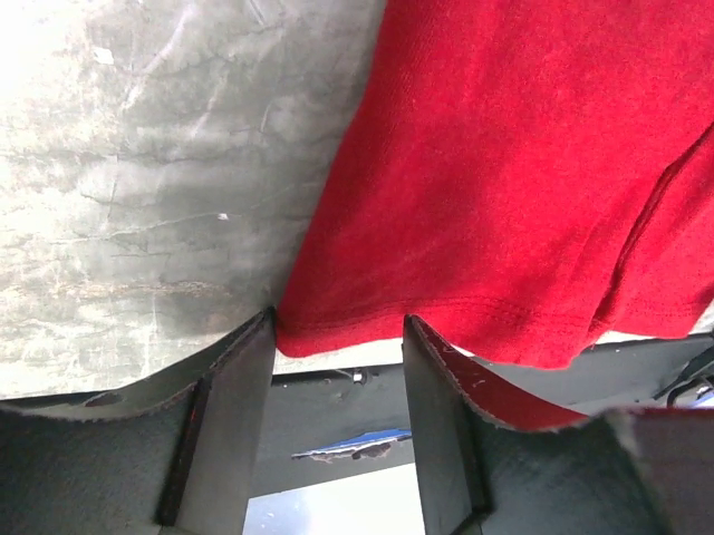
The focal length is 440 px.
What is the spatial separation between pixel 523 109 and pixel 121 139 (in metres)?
0.10

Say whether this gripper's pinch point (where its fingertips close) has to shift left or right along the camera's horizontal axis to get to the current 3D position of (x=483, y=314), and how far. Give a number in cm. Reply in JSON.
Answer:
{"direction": "right", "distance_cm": 5.5}

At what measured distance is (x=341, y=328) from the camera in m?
0.15

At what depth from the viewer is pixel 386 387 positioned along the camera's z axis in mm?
214

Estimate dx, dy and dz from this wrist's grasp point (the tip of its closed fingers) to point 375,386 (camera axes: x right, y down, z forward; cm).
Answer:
(1.5, 3.8, 6.0)

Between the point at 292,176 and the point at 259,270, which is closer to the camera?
the point at 292,176

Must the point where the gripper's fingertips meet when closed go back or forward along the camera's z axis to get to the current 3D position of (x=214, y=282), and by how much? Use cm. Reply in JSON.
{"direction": "back", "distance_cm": 1.9}

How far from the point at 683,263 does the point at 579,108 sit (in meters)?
0.13

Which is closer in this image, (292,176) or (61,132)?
(61,132)

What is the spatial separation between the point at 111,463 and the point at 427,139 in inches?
3.64

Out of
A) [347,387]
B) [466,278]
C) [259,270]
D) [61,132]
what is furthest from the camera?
[347,387]

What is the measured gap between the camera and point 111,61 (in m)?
0.08

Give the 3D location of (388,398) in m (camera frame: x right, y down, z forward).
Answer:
(0.017, 0.065, 0.223)

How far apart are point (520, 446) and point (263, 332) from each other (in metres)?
0.10

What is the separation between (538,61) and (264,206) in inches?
2.98

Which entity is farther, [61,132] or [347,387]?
[347,387]

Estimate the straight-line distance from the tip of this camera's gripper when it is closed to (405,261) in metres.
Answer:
0.03

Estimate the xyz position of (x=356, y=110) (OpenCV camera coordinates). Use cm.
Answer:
(0.0, -3.8, 10.3)

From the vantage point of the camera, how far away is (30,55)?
77 mm

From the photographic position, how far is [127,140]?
3.64 inches

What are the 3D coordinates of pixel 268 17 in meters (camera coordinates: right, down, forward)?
(-0.017, -0.049, 0.083)

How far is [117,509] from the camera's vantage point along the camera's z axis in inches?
2.33

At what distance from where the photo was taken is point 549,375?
26.6 centimetres

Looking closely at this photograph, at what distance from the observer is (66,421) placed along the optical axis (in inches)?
1.73

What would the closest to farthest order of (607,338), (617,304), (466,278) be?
(466,278)
(617,304)
(607,338)

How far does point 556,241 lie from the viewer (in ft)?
0.51

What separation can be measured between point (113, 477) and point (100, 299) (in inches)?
3.14
